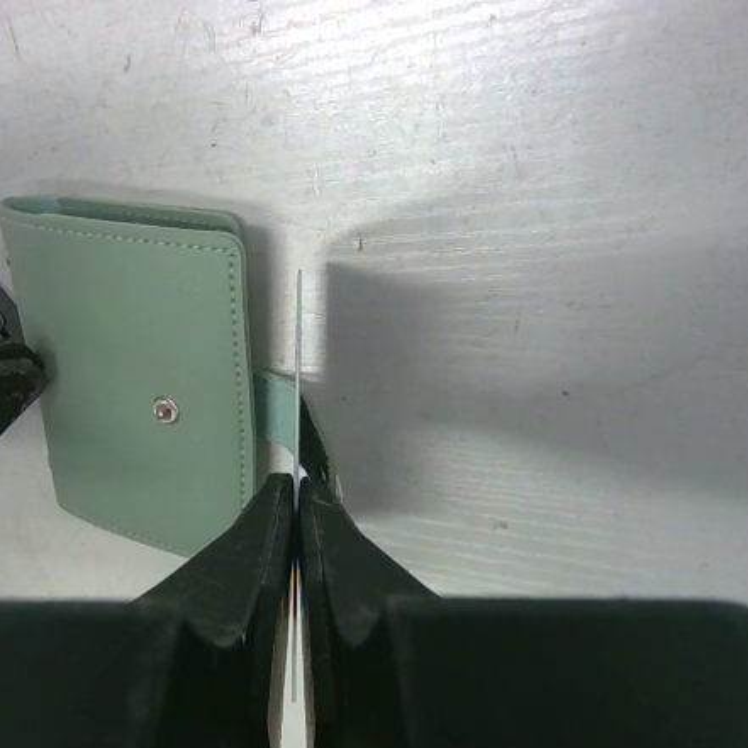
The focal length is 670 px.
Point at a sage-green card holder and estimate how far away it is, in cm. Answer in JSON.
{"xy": [129, 292], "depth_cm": 17.6}
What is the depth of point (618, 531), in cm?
16.0
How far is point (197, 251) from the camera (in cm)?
16.1
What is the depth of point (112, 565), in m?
0.254
